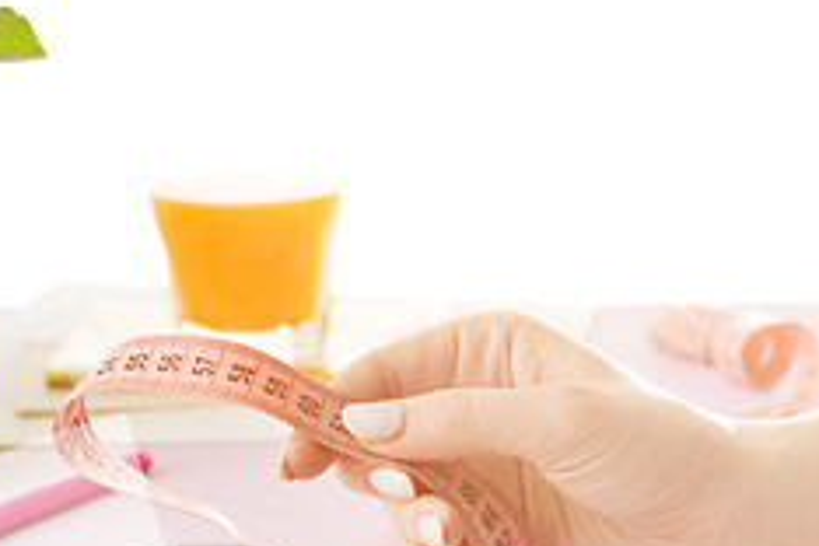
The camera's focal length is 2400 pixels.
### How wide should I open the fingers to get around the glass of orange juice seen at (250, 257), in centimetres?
7.6 centimetres.

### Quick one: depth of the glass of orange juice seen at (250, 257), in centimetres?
93.5 centimetres.

